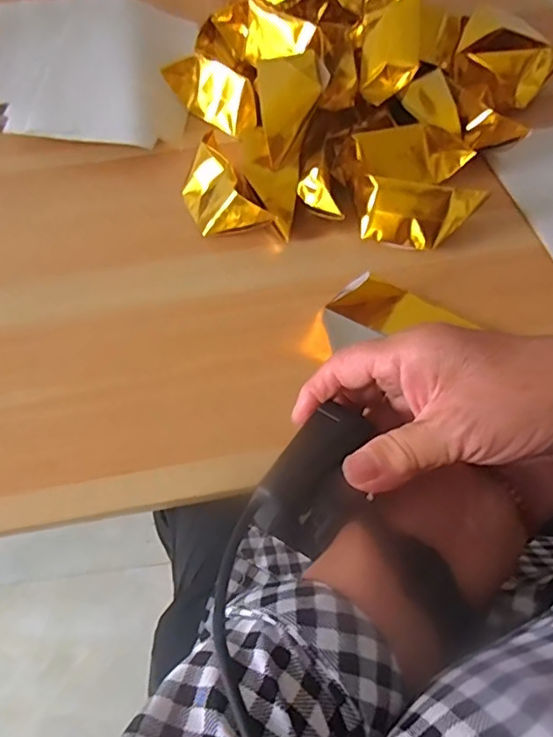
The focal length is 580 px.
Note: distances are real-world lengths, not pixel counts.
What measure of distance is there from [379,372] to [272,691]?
142mm

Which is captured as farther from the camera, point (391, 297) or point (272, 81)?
point (272, 81)

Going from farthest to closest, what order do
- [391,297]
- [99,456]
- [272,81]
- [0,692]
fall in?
1. [0,692]
2. [272,81]
3. [391,297]
4. [99,456]

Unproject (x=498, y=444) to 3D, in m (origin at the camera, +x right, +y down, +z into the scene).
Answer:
(0.089, 0.031, 0.241)

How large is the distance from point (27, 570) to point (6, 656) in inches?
4.67

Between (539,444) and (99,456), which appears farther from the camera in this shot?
(99,456)

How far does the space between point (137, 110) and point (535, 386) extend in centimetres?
53.5

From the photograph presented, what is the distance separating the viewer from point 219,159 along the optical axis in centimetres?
53.8

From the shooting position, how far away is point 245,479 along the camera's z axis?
16.43 inches

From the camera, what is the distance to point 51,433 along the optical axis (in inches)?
16.87

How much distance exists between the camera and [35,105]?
599mm

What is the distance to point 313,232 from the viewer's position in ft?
1.811

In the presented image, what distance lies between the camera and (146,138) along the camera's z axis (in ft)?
1.931

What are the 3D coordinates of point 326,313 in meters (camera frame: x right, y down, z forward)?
(0.042, -0.046, 0.504)

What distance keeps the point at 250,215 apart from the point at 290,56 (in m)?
0.173

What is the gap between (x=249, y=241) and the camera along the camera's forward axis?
552 mm

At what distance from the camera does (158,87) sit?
0.632 meters

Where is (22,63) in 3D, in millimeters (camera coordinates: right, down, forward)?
(-286, -341, 636)

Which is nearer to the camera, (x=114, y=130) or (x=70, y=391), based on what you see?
(x=70, y=391)

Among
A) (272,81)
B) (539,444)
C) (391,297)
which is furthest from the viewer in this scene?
(272,81)

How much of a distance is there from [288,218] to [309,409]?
285mm

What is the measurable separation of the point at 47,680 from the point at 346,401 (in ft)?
2.386

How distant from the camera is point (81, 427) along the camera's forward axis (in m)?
0.435
